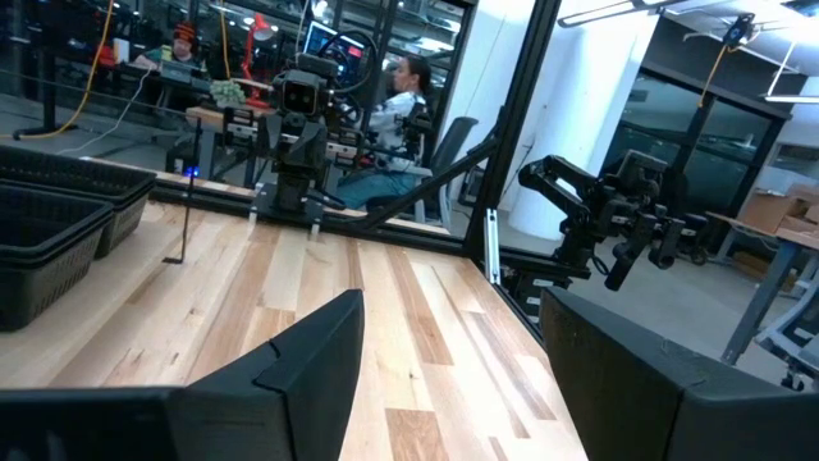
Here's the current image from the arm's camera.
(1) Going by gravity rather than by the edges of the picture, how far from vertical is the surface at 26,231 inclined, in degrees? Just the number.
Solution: 5
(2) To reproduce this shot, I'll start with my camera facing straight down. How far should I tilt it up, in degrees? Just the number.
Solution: 73
